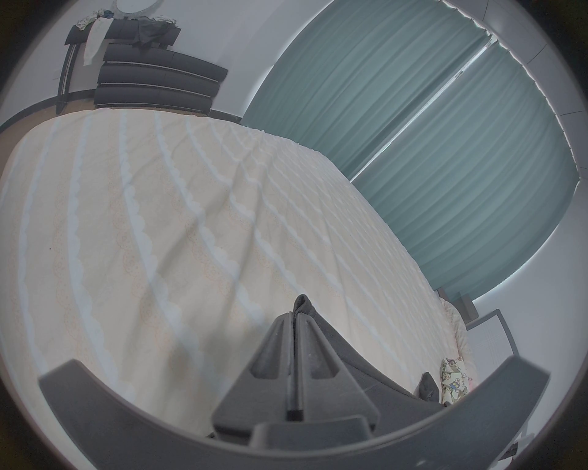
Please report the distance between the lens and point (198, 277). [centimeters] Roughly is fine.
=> about 15 cm
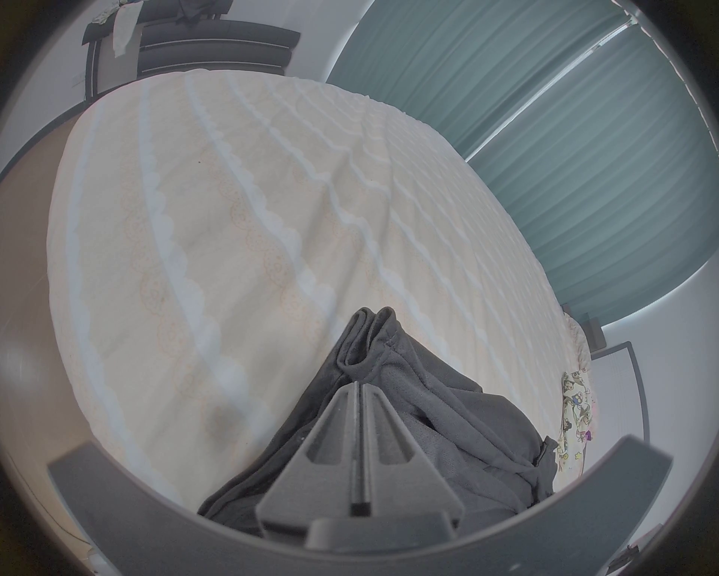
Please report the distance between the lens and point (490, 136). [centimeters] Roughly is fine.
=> about 98 cm
